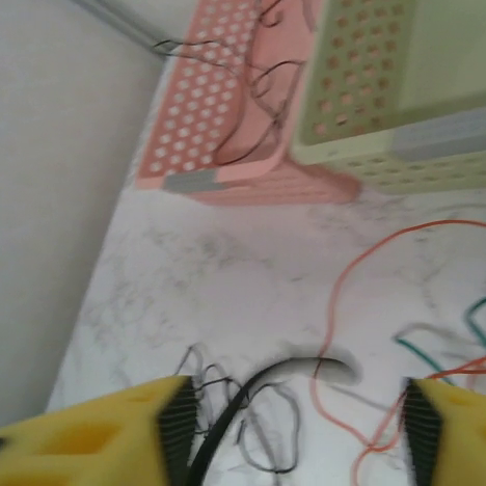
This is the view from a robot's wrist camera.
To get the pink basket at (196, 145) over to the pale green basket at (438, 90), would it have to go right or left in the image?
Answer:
right
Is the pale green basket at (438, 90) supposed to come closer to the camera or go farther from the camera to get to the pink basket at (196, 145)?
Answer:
farther
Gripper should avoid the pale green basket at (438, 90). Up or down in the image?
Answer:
down
